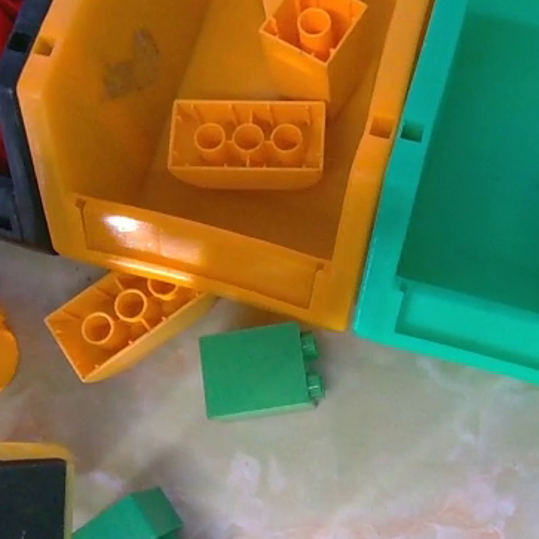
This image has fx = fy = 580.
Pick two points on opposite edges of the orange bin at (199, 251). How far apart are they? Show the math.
True size ≈ 12.1 cm
Opposite edges: (27, 64), (387, 157)
Apparent size = √((387 − 27)² + (157 − 64)²) = 372 px
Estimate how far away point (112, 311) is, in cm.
23.8
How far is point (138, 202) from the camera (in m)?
0.257
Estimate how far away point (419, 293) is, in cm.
20.2
